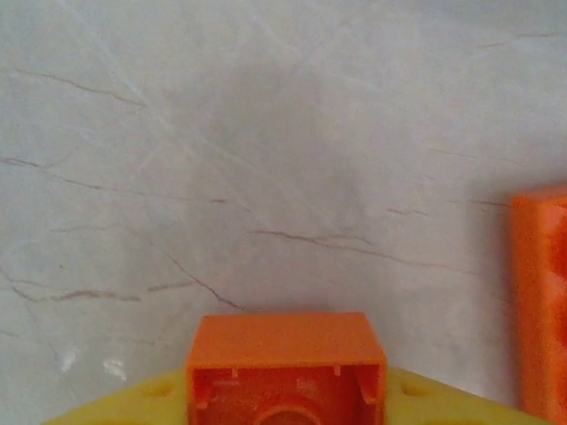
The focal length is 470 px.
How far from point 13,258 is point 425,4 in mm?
94

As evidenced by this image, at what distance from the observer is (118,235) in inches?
3.67

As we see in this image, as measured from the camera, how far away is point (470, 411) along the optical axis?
0.233 feet

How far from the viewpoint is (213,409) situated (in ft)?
0.27

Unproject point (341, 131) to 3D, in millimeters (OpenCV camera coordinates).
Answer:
(11, -16, 93)

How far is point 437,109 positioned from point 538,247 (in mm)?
32

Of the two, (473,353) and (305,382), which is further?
(473,353)

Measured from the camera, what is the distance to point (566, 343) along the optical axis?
0.312ft

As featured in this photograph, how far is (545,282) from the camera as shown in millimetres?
89

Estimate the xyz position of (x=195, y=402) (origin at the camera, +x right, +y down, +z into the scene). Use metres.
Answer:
(-0.014, 0.030, 0.074)

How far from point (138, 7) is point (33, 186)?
39mm

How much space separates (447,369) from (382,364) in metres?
0.04

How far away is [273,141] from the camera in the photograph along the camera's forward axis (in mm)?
92

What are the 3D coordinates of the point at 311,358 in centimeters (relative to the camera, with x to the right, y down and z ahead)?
(0.5, 2.3, 7.5)

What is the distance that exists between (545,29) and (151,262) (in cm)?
9.1

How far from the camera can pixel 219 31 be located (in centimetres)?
8.8

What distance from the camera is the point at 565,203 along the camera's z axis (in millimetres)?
85

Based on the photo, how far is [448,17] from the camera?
0.09 meters

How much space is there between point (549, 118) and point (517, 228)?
2.4cm
